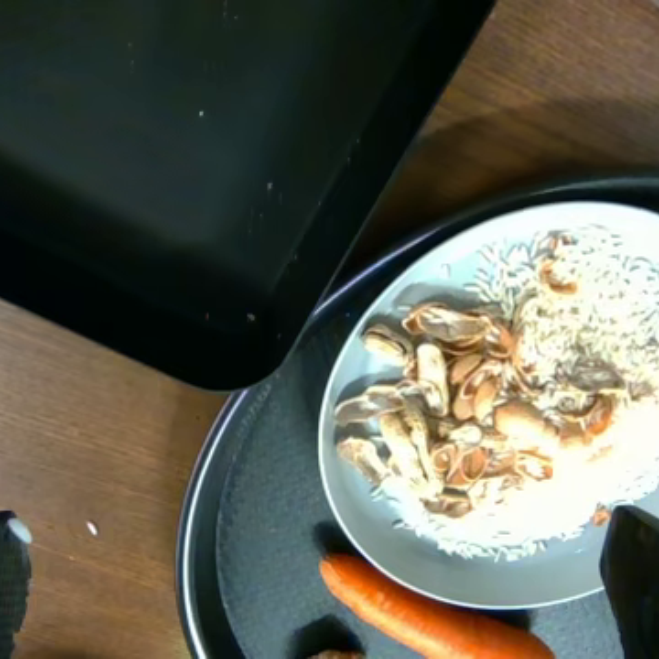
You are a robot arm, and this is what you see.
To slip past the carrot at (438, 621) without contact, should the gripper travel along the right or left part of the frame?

left

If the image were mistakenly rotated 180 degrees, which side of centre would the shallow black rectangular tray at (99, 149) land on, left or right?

right

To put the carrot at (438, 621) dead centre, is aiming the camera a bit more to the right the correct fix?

yes

